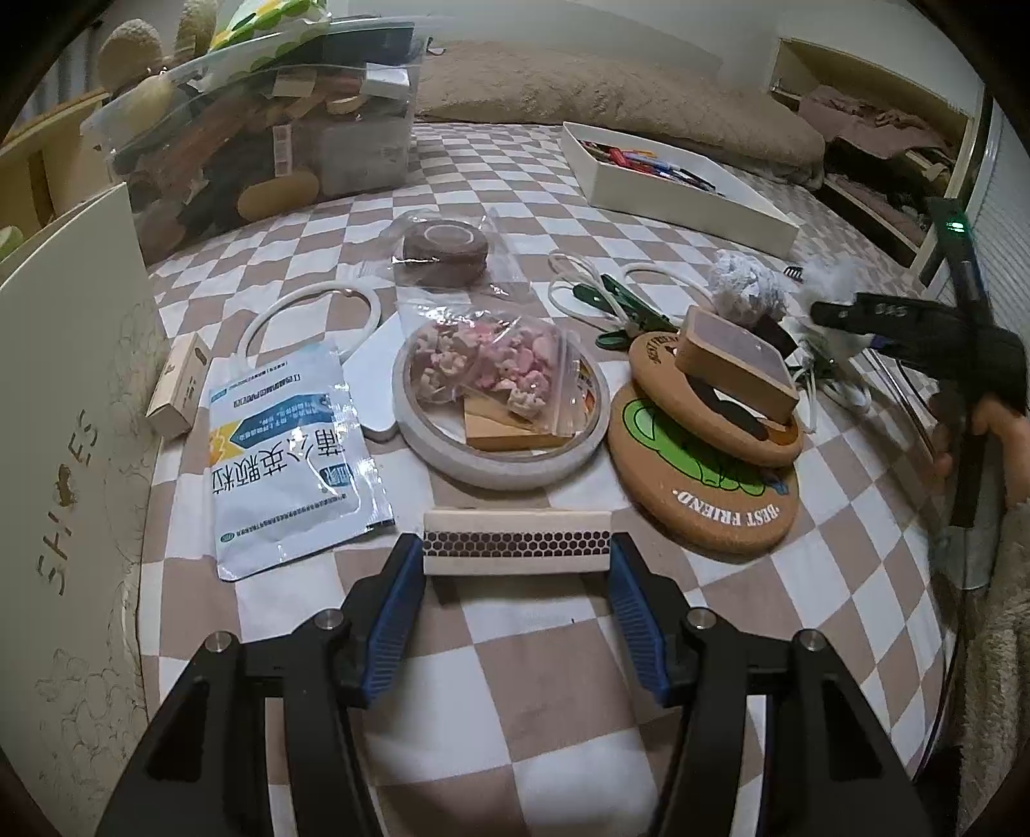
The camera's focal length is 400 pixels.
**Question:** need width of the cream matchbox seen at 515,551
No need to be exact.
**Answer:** 2 cm

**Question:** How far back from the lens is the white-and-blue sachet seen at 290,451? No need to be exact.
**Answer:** 13 cm

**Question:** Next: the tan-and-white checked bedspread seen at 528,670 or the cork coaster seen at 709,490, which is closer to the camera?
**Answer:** the tan-and-white checked bedspread

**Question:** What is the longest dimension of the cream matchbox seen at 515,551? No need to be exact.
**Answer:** 5 cm

